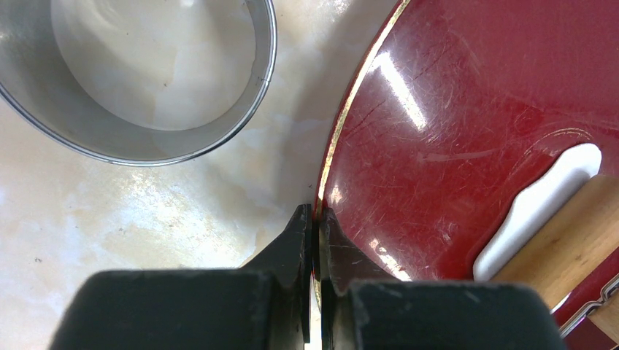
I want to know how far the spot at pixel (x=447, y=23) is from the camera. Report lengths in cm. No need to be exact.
Estimated at 13 centimetres.
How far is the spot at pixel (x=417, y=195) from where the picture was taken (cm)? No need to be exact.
It's about 16 centimetres away.
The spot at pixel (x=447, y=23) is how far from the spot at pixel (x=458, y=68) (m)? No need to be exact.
roughly 0.02 metres
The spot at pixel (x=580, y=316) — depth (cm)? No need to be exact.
Its depth is about 22 centimetres.
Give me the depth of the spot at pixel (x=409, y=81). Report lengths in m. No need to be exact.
Around 0.14 metres.
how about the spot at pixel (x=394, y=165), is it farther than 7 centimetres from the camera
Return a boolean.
true
